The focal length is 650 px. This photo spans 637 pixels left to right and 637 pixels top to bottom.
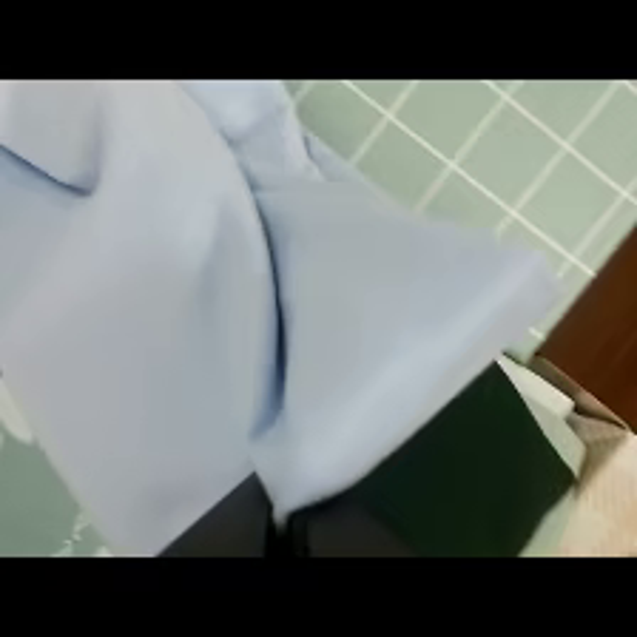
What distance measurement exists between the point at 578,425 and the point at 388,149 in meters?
0.23

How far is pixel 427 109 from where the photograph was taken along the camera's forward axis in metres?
0.42

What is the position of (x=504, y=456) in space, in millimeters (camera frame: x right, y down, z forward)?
(152, 67, 433)

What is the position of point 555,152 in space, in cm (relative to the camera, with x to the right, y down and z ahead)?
(18.2, -13.2, 42.5)

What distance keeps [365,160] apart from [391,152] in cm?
1.7

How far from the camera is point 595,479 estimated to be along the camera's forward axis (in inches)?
17.84

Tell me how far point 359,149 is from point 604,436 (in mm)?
258

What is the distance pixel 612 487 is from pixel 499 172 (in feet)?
0.76

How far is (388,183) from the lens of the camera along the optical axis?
418mm

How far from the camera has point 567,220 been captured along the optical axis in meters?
0.43

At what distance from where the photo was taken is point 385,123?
41.5cm

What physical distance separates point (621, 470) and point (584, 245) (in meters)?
0.16

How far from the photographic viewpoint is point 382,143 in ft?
1.36

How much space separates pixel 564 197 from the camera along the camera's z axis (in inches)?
16.90

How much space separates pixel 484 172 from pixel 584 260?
9.0 centimetres

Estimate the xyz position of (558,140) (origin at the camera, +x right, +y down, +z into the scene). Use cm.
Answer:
(18.3, -13.9, 42.5)

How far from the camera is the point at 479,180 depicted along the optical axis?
16.66 inches

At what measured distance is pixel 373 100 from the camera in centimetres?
41.3
